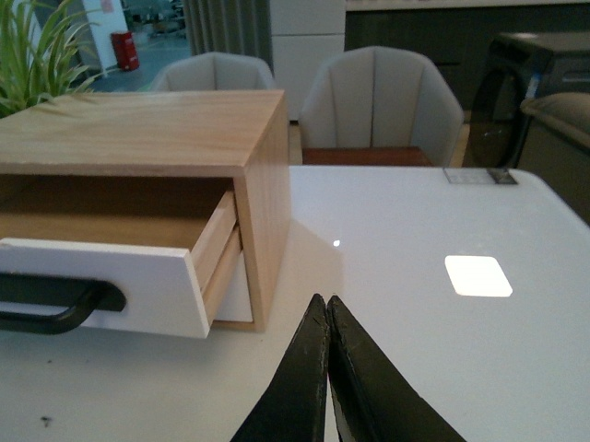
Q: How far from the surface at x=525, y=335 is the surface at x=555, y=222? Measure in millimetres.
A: 301 mm.
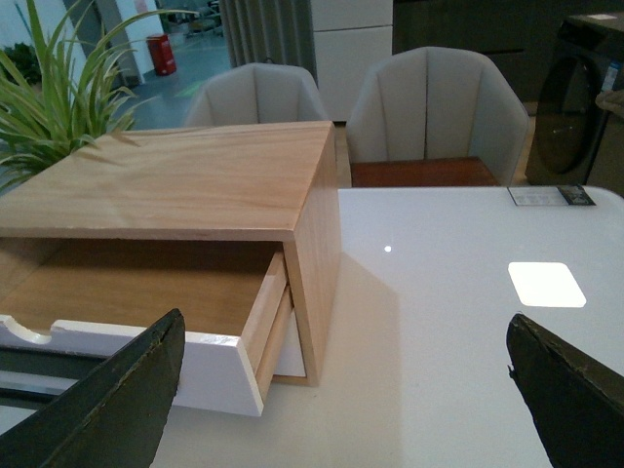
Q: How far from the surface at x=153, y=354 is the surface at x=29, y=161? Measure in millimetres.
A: 712 mm.
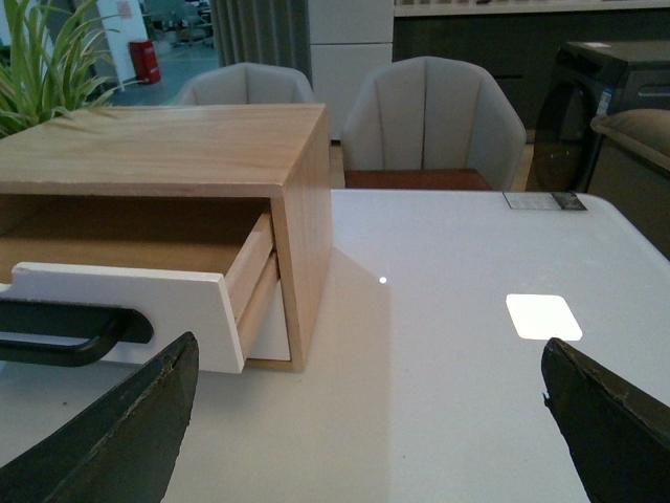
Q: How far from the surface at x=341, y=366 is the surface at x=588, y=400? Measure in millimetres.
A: 391 mm.
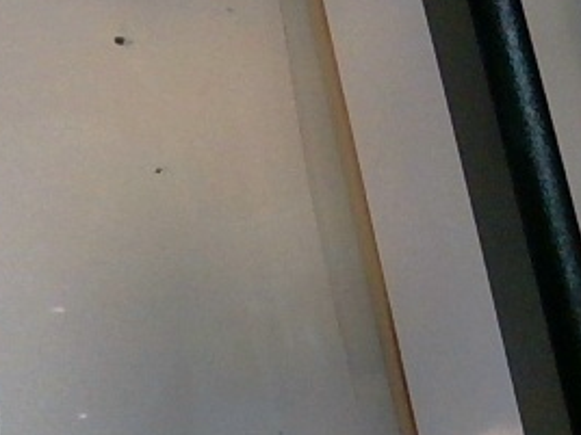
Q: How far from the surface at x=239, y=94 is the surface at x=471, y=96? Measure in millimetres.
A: 178 mm.
